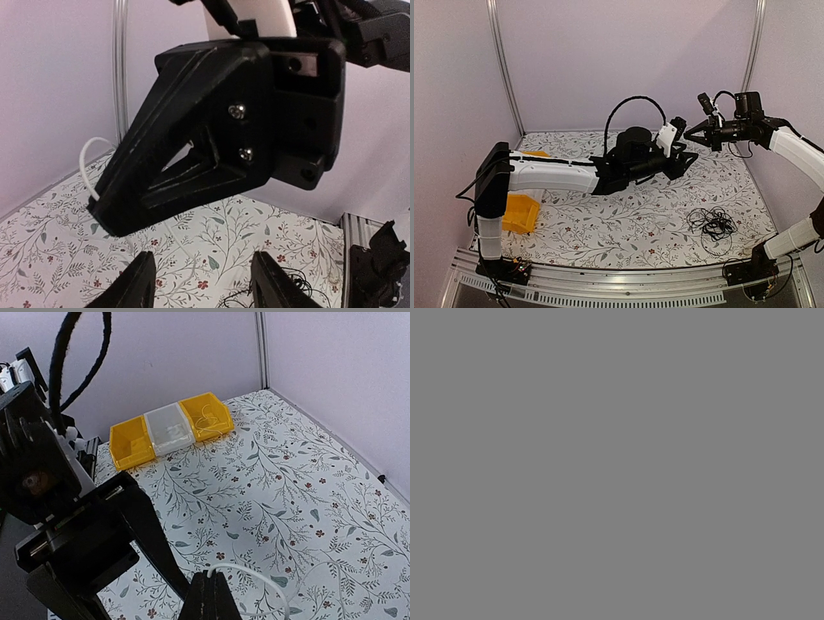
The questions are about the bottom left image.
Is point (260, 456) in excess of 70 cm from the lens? No.
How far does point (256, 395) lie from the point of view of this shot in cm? 82.7 cm.
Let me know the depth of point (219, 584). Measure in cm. 7.9 cm.
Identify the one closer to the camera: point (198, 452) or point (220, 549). Point (220, 549).
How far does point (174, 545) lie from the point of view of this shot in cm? 43.3 cm.
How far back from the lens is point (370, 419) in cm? 44.6 cm.
